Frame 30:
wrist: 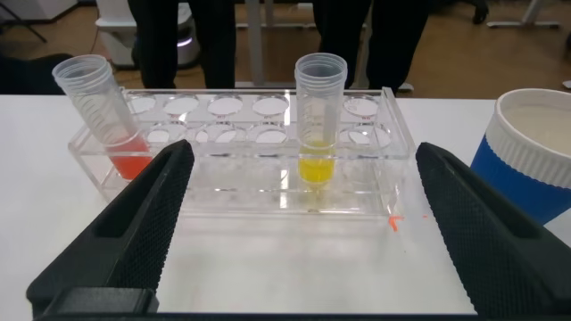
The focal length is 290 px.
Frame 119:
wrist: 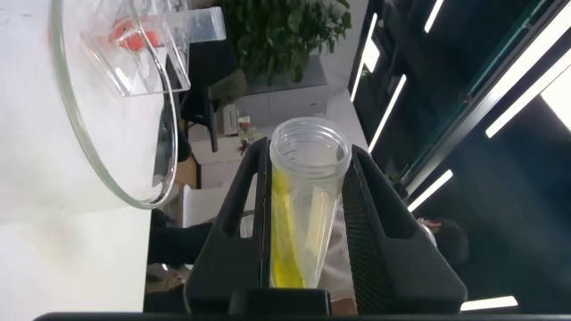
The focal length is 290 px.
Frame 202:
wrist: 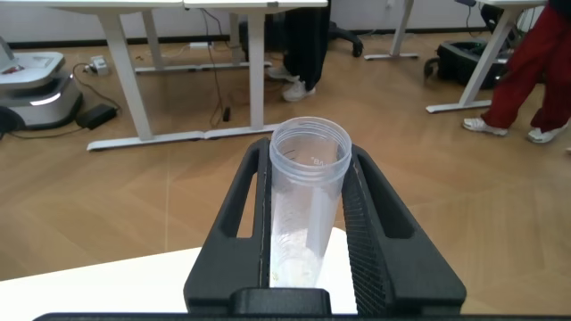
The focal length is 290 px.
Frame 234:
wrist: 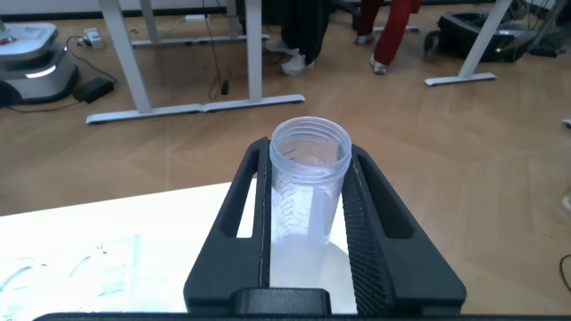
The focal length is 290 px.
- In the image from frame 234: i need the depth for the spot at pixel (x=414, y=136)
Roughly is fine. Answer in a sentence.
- It's 154 centimetres away.
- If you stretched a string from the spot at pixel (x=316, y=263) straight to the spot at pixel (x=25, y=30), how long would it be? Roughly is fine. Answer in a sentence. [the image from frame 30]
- That's roughly 341 centimetres.
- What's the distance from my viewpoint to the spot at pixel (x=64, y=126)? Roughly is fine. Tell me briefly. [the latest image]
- About 148 centimetres.
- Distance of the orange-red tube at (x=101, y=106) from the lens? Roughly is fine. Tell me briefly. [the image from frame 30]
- About 18 centimetres from the camera.
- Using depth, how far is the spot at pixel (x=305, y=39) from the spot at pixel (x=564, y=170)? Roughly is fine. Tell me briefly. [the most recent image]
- Roughly 159 centimetres in a straight line.
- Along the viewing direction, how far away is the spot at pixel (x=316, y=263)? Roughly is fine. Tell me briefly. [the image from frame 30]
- About 21 centimetres from the camera.
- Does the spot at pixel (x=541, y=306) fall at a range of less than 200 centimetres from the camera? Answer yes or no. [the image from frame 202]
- Yes.
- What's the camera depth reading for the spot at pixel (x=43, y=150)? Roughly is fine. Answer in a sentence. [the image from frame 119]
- It's 19 centimetres away.
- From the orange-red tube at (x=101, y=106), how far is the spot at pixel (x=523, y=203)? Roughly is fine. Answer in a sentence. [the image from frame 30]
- They're about 29 centimetres apart.
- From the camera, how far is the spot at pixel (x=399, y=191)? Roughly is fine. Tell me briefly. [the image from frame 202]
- Estimated at 137 centimetres.
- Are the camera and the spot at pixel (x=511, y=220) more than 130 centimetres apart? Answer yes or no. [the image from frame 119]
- Yes.
